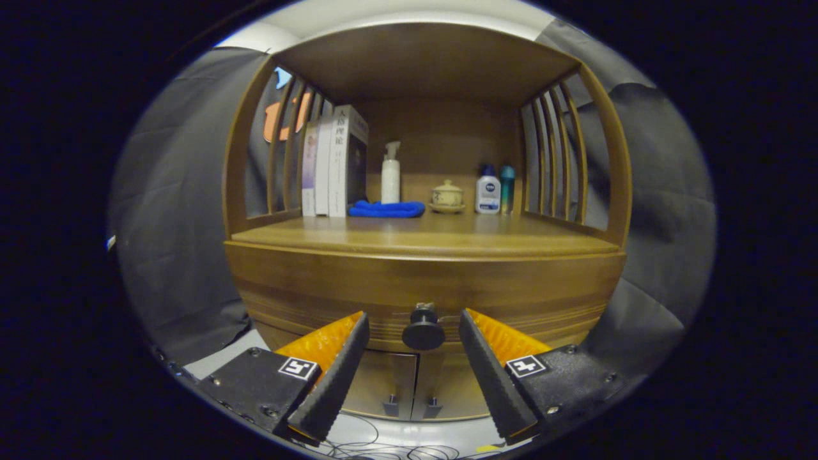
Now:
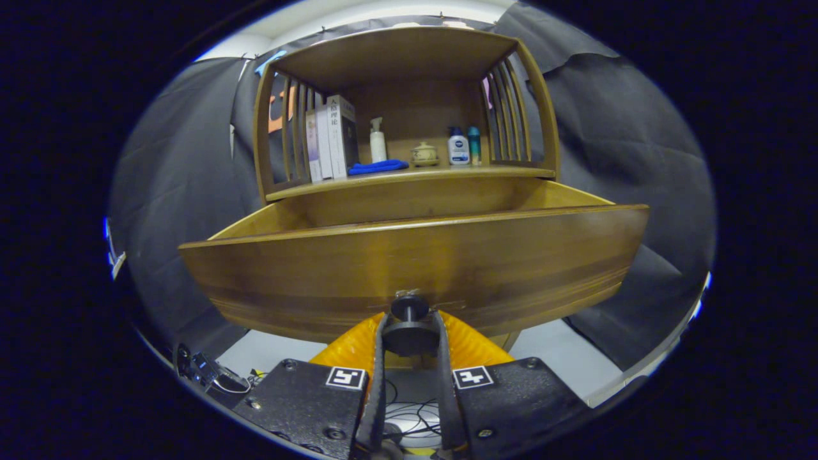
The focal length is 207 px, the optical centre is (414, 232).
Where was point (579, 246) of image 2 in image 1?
[570, 289]
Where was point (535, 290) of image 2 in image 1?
[529, 323]
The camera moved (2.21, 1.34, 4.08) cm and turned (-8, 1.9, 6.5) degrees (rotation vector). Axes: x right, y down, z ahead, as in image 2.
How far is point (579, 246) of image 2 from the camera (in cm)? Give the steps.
In image 1: (570, 289)
Lens distortion: too large to triangulate
Depth by eye ≈ 14.4 cm
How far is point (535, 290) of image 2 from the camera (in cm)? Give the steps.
In image 1: (529, 323)
Lens distortion: too large to triangulate
Depth by eye ≈ 16.0 cm
